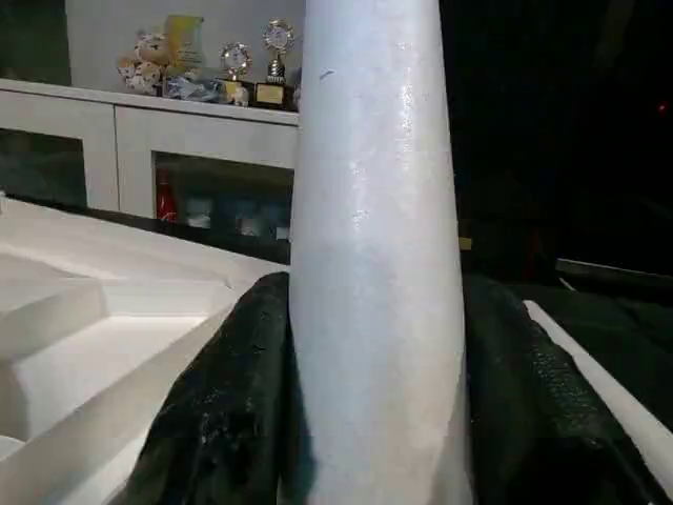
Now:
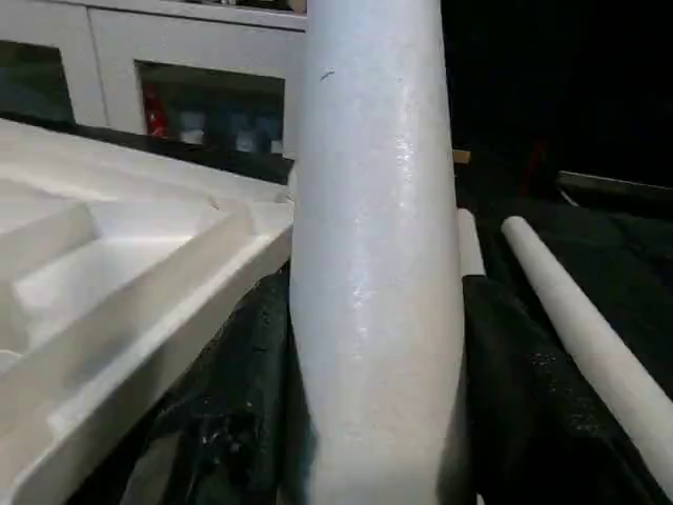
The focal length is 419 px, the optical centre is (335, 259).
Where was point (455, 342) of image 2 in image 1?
moved
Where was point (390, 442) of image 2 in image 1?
moved
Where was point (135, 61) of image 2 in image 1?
[152, 152]
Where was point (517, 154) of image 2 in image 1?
[517, 241]
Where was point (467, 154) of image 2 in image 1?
[469, 241]
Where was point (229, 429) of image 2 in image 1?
on the gripper
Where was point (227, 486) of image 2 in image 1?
on the gripper
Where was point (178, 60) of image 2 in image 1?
[193, 151]
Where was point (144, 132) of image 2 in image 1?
[154, 216]
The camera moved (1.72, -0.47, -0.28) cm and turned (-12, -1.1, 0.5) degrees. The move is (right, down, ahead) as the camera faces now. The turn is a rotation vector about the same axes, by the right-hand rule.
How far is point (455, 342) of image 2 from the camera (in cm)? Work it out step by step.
Match in image 1: it moved, so can't triangulate
Depth by eye ~ 8.6 cm
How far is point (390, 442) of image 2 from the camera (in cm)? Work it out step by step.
Match in image 1: it moved, so can't triangulate
Depth by eye ~ 7.6 cm
